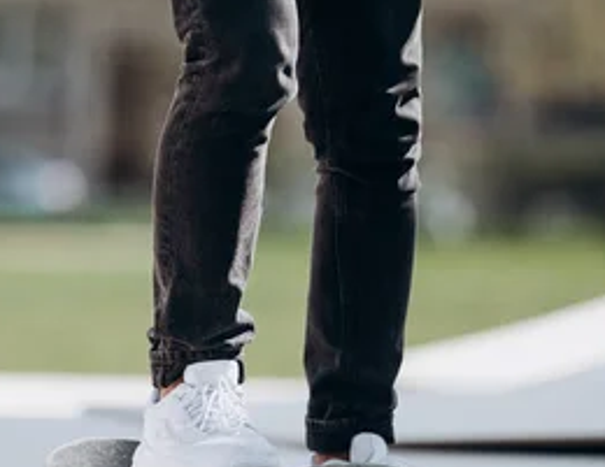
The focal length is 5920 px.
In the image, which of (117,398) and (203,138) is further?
(117,398)

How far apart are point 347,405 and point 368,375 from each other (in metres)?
0.06

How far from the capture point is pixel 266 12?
819 cm

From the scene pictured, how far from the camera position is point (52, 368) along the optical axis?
2820cm

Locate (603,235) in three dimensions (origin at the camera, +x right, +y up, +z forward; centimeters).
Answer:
(383, -3, 7528)

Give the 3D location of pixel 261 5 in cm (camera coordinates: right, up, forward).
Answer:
(-6, 32, 820)

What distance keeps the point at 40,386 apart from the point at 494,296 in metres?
25.5

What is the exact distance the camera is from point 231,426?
8319mm

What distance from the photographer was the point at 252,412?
15.1 m

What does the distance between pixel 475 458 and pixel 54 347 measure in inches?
723

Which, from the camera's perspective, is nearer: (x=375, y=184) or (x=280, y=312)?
(x=375, y=184)

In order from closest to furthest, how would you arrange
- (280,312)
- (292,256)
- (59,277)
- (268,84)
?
(268,84) → (280,312) → (59,277) → (292,256)

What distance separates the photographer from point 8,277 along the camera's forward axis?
47826mm

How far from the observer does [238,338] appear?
8.38m

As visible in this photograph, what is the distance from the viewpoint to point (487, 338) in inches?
786

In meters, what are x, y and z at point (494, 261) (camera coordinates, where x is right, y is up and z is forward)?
(1.85, -0.27, 57.08)

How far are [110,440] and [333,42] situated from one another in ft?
2.21

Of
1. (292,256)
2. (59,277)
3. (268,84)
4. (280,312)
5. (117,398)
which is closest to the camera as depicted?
(268,84)

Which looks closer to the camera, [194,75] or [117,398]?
[194,75]

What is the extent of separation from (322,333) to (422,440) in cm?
463

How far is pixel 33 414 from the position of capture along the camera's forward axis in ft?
49.3

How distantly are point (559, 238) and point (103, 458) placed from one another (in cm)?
6471

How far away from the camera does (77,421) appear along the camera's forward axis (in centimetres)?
1469
